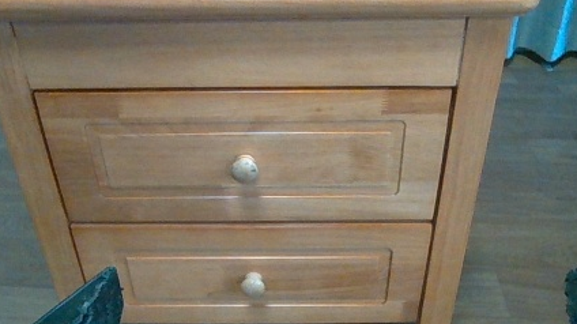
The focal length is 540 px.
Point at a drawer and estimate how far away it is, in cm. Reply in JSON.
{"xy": [136, 155], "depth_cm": 50.7}
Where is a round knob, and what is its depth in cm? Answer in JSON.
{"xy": [252, 285], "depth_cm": 57.8}
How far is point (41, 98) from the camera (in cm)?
47.4
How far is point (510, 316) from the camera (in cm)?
77.1
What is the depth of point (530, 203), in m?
1.010
